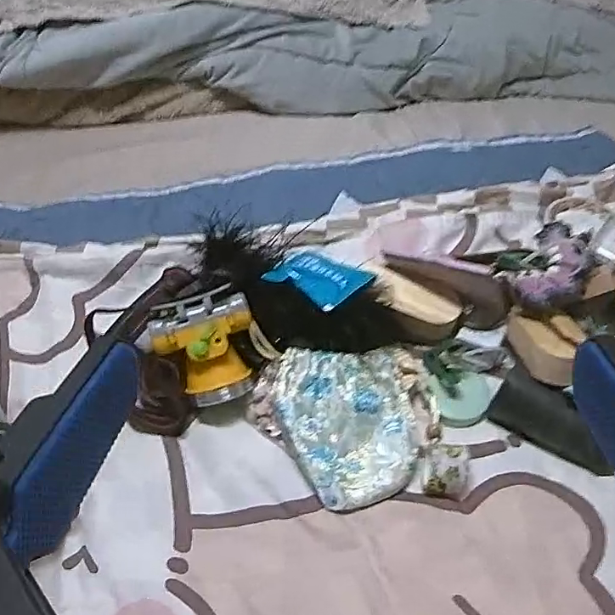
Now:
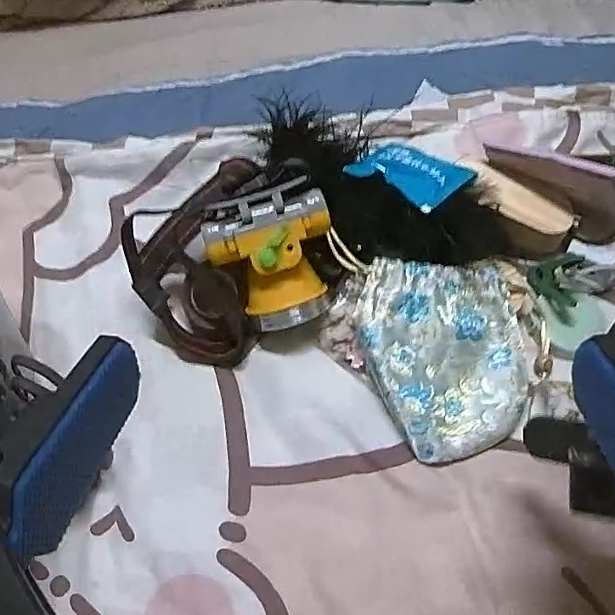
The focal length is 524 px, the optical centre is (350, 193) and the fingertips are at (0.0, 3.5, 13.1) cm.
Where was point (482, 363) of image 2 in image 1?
[377, 431]
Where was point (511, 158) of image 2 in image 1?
[405, 262]
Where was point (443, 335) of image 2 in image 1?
[344, 408]
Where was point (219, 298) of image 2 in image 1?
[164, 381]
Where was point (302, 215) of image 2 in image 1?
[227, 314]
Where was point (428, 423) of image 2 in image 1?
[332, 478]
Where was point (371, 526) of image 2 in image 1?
[290, 560]
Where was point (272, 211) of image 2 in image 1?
[203, 311]
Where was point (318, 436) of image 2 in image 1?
[245, 490]
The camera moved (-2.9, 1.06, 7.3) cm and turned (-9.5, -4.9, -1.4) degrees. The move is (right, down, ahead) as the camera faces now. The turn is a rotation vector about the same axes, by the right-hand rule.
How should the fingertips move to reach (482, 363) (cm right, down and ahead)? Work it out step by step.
Match in image 1: (377, 431)
Lens distortion: too large to triangulate
Depth by eye ≈ 26.9 cm
Right of the camera ≈ 7.2 cm
Down from the camera ≈ 9.3 cm
From the fingertips = (right, down, depth) - fingertips = (7.2, 9.3, 26.9) - (0.0, 3.5, 13.1) = (7.2, 5.8, 13.8) cm
Would the fingertips close on that exact spot? no
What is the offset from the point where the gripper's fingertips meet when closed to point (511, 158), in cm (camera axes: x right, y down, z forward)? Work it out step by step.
Match in image 1: (405, 262)
Lens distortion: too large to triangulate
Depth by eye ≈ 33.3 cm
Right of the camera ≈ 10.6 cm
Down from the camera ≈ -2.3 cm
From the fingertips = (right, down, depth) - fingertips = (10.6, -2.3, 33.3) - (0.0, 3.5, 13.1) = (10.6, -5.8, 20.2) cm
Would the fingertips close on that exact spot? no
